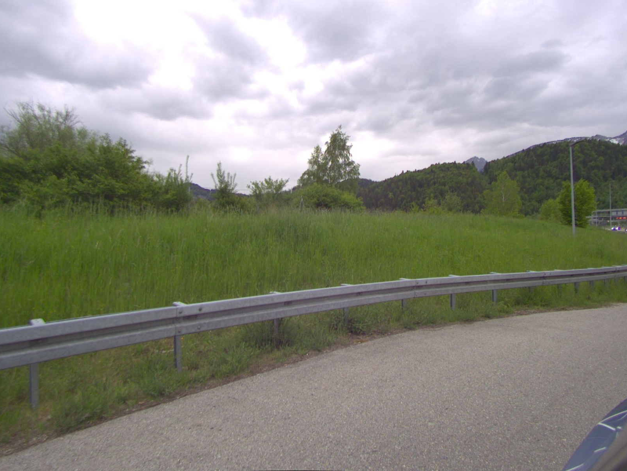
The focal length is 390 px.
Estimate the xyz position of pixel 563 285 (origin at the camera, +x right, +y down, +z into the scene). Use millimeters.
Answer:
(5942, 1140, 9531)

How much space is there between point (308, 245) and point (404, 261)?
2.59 m

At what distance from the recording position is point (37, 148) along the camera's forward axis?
12.2 m

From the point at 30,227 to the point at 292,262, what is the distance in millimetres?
5208

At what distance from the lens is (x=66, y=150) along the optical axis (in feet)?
38.6

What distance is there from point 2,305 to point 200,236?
4223mm

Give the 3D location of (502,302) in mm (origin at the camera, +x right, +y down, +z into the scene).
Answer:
(3774, 1289, 7940)

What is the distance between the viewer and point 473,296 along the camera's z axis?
799 cm

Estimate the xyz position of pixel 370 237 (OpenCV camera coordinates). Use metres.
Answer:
(1.58, 0.05, 11.02)

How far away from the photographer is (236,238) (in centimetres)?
956

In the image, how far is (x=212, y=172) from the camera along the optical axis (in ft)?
53.0

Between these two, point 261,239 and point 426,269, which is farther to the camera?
point 426,269

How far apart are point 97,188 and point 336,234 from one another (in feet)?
25.2

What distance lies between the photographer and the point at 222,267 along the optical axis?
7.65 m

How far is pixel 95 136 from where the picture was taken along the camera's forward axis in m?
15.0

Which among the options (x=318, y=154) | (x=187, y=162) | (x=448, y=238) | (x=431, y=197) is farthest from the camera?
(x=318, y=154)

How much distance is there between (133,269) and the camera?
21.5 feet

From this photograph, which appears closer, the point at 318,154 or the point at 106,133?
the point at 106,133

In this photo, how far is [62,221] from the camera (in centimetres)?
896

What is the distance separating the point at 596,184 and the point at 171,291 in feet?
182

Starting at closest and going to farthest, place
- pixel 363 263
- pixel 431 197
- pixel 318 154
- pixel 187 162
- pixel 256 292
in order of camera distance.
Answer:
pixel 256 292 < pixel 363 263 < pixel 187 162 < pixel 431 197 < pixel 318 154

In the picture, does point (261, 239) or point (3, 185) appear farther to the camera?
point (3, 185)

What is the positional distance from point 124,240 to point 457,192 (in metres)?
38.1
